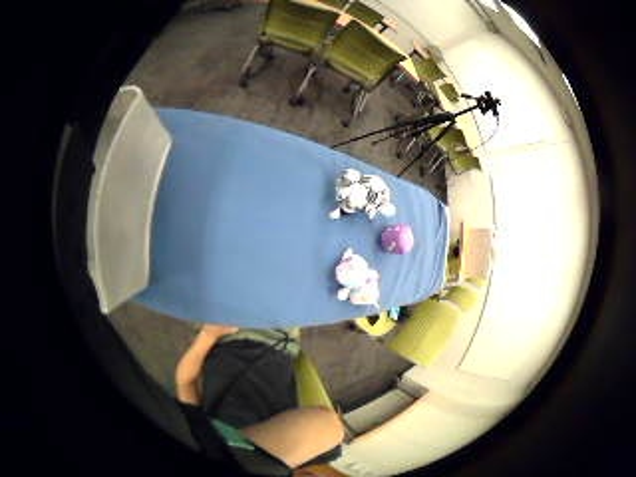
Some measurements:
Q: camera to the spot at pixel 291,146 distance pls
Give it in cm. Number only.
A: 32.1
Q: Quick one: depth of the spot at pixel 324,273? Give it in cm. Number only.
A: 36.3
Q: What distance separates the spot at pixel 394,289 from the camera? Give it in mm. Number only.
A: 488
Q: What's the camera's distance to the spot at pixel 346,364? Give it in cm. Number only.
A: 140.7
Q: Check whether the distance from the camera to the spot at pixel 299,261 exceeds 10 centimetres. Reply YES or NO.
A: YES
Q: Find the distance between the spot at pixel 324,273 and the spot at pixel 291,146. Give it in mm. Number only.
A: 318
